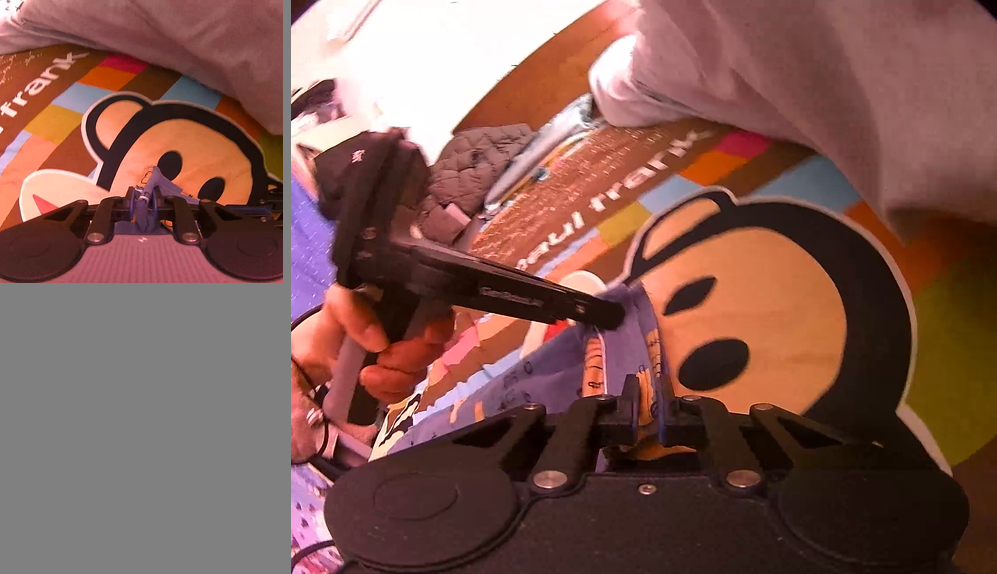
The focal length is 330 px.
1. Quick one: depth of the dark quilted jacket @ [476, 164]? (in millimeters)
1320mm.
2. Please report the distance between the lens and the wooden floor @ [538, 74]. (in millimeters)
1346mm.
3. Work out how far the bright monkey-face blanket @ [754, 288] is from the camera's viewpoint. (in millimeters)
201mm.
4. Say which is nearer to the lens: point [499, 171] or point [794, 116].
Point [794, 116].
